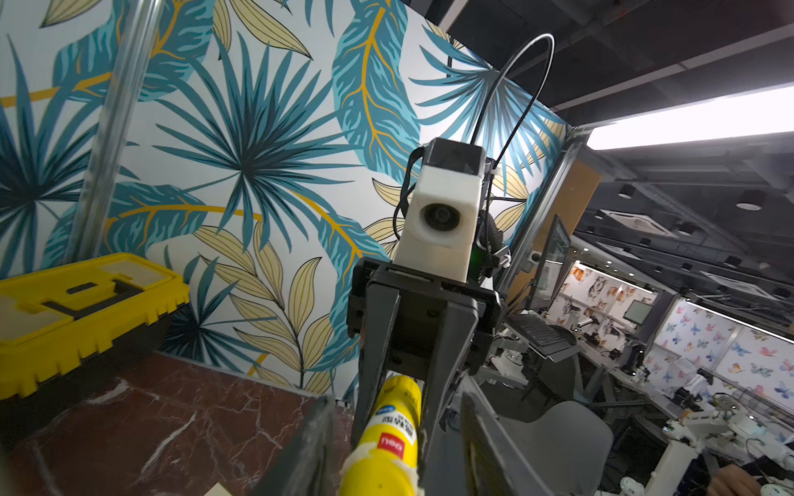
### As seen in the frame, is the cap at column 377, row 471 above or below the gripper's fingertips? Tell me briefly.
The cap at column 377, row 471 appears below the gripper's fingertips in the frame.

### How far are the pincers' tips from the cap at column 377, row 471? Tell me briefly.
roughly 0.021 m

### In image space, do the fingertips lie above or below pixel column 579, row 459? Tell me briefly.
In the photo, the fingertips are above pixel column 579, row 459.

